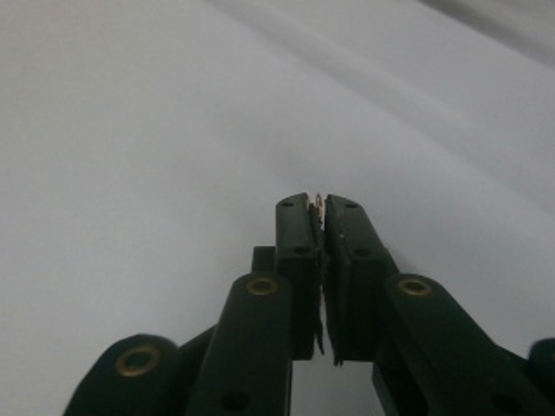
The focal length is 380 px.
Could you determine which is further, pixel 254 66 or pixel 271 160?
pixel 254 66

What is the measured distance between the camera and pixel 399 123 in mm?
157

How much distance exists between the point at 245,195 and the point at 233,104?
1.73 inches

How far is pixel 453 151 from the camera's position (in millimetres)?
151

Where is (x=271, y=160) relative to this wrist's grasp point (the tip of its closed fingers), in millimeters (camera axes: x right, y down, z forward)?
(-12, -25, 39)

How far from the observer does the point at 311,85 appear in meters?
0.166

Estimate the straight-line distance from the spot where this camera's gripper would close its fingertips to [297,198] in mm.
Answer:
10

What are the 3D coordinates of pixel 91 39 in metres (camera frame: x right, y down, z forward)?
(-0.090, -0.082, 0.181)

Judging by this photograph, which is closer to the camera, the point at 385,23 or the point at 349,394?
the point at 349,394

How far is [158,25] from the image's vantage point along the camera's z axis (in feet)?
0.604

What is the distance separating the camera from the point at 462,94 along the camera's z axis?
0.163 m

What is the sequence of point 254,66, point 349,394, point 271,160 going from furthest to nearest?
point 254,66
point 271,160
point 349,394

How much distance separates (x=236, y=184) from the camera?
0.482 feet

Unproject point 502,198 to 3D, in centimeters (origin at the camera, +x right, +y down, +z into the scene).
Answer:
(8.5, -0.4, 14.2)

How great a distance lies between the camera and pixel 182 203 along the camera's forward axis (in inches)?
5.66

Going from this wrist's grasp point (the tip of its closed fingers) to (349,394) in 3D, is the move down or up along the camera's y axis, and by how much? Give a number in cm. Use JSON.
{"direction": "down", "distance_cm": 5.1}

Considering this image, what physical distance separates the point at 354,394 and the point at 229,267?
0.188 ft

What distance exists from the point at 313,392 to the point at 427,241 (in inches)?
2.57

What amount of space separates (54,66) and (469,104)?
0.614 feet

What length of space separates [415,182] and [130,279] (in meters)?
0.111

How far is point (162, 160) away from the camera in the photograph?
0.499 feet

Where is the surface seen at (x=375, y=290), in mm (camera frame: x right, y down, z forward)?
(20, 17, 75)

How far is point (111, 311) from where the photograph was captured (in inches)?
5.03

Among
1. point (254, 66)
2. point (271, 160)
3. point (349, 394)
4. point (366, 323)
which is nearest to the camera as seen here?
point (366, 323)

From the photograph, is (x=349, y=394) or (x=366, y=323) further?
(x=349, y=394)

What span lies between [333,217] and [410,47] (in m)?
0.121

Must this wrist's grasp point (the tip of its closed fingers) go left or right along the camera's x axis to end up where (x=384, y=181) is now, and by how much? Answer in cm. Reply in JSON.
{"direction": "right", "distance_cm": 3.2}
